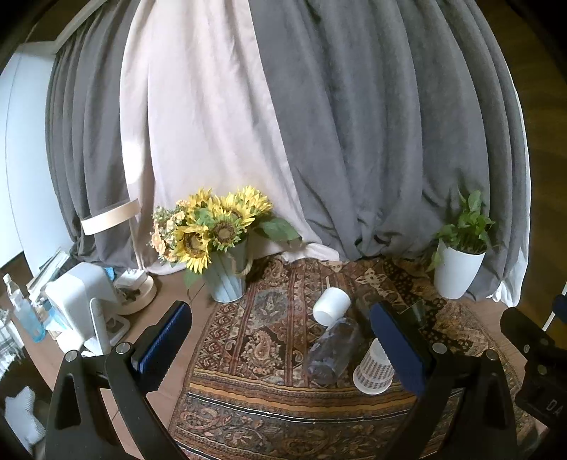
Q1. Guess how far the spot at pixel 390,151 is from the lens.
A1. It's roughly 44.2cm from the lens.

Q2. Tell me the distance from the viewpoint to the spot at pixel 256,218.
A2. Roughly 54.9cm.

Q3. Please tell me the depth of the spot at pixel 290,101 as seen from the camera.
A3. 44.8cm.

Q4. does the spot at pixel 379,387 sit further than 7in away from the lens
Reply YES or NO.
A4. YES

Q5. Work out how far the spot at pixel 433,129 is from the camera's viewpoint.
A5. The camera is 40.2cm from the spot at pixel 433,129.

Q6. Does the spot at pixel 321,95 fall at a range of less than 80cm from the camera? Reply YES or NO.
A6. YES

